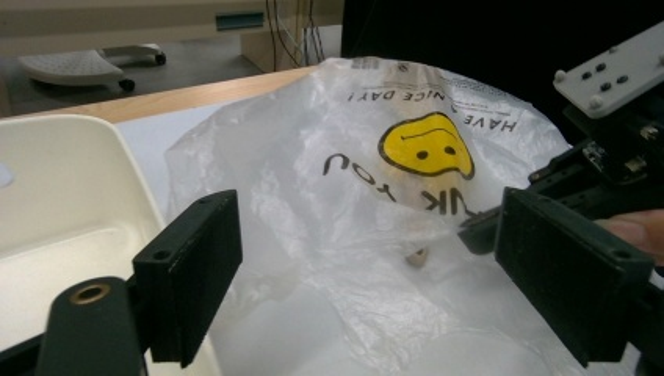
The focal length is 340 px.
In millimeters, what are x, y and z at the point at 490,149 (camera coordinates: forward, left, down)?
(374, -177, -42)

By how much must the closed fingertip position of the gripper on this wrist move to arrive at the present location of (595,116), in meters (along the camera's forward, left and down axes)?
(0.069, -0.132, -0.045)

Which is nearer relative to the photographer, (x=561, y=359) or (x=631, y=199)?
(x=631, y=199)

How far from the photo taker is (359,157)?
36.6 centimetres

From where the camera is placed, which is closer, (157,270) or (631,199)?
(157,270)

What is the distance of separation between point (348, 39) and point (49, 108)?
4.209 ft

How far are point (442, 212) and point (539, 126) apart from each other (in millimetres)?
176

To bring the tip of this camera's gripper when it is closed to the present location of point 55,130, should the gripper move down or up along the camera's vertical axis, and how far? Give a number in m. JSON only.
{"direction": "up", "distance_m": 0.041}

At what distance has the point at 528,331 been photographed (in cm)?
23.7

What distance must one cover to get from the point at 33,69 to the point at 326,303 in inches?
72.17

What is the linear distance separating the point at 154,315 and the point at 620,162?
0.773 feet

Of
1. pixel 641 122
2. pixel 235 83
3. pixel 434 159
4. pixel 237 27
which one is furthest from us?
pixel 237 27

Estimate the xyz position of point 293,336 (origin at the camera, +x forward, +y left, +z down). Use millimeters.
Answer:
(216, 24, 95)

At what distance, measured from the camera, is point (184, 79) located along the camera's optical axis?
170.4 cm

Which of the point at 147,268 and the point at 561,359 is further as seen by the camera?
the point at 561,359

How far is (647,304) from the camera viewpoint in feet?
0.197

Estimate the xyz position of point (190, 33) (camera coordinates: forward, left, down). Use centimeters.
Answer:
(131.1, 54.6, -59.8)

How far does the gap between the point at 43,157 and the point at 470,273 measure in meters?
0.310

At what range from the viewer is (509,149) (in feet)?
1.226

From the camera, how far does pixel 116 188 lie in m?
0.236

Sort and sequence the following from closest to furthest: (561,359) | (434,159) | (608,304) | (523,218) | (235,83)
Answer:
(608,304) < (523,218) < (561,359) < (434,159) < (235,83)

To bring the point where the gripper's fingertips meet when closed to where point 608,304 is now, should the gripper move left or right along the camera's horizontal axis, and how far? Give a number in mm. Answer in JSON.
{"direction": "right", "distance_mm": 42}

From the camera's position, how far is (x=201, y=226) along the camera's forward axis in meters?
0.078

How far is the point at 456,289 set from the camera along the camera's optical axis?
257 millimetres

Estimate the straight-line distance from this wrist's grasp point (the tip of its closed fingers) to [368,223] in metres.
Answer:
0.189

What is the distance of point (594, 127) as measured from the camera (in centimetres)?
19.0

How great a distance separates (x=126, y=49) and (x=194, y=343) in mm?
2067
